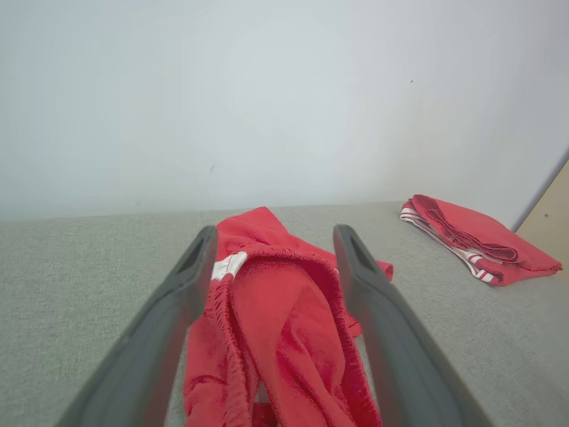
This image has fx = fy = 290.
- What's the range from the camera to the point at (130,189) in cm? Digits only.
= 45.7
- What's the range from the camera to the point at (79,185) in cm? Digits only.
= 41.9
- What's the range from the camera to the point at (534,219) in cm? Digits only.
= 99.0
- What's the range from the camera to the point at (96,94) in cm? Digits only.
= 37.7
